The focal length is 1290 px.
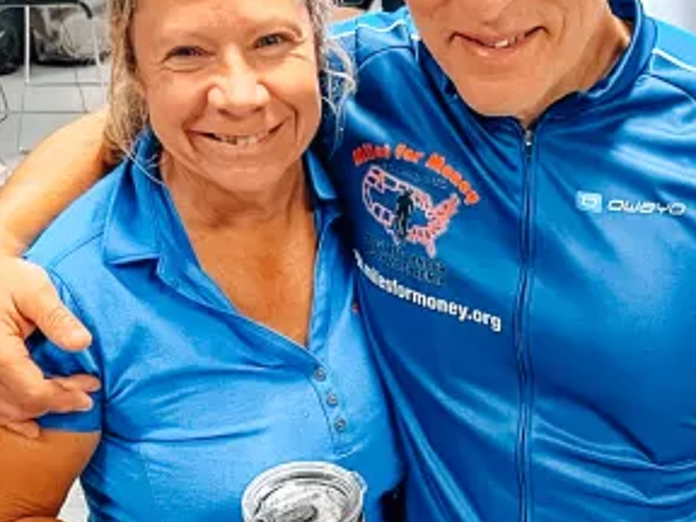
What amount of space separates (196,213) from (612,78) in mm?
436

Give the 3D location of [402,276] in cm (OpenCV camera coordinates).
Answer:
(6, 2, 132)

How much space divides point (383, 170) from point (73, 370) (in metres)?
0.37

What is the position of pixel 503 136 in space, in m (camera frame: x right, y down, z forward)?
(0.15, -0.12, 1.25)

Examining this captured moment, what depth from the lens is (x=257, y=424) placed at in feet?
4.14

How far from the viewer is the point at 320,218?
1390 millimetres

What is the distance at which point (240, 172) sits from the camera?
4.13 ft

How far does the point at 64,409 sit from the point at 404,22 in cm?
58

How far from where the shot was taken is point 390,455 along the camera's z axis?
53.2 inches

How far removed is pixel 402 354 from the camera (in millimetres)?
1334

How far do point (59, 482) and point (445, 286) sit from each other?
0.43 meters

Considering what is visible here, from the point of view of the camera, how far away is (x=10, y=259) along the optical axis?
1296mm

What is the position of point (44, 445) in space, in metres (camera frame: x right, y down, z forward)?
(-0.29, 0.18, 1.25)

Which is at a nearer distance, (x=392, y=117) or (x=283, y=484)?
(x=283, y=484)

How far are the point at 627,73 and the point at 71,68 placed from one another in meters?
6.80

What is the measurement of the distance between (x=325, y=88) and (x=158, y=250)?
0.89ft

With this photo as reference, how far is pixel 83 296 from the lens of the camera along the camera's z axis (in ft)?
4.11

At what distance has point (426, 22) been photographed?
119cm

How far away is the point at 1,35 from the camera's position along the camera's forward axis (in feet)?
24.5
